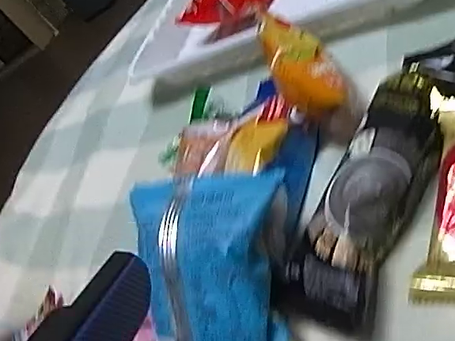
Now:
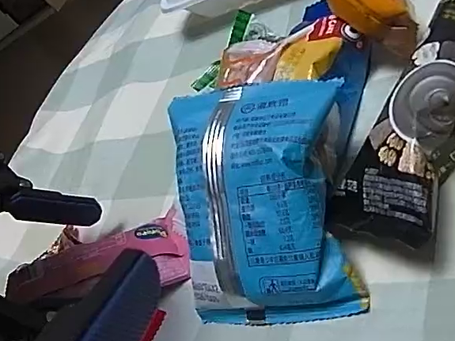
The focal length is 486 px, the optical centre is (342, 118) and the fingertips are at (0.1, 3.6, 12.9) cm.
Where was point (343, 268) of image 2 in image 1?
out of view
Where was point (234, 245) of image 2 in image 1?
[191, 327]
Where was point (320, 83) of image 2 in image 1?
[262, 176]
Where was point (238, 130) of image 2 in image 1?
[189, 222]
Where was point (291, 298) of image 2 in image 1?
out of view
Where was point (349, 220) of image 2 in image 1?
[294, 301]
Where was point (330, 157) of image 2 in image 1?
[278, 239]
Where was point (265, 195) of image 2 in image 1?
[214, 283]
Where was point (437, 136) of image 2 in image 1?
[369, 227]
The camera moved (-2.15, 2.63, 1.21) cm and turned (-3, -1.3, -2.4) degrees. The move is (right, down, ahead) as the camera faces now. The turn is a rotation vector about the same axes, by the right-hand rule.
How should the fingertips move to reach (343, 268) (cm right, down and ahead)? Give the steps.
In image 1: out of view, so can't triangulate
Depth by eye ≈ 17.4 cm
Right of the camera ≈ 0.1 cm
Down from the camera ≈ 5.6 cm
Offset = (right, down, depth) - fingertips = (0.1, 5.6, 17.4) - (0.1, 3.6, 12.9) = (0.0, 2.0, 4.5) cm
Between the fingers? no
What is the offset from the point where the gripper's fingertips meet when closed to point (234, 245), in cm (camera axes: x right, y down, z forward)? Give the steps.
In image 1: (191, 327)
Lens distortion: too large to triangulate
Depth by eye ≈ 17.9 cm
Right of the camera ≈ -4.1 cm
Down from the camera ≈ 4.9 cm
Offset = (right, down, depth) - fingertips = (-4.1, 4.9, 17.9) - (0.1, 3.6, 12.9) = (-4.2, 1.3, 5.0) cm
Between the fingers? no
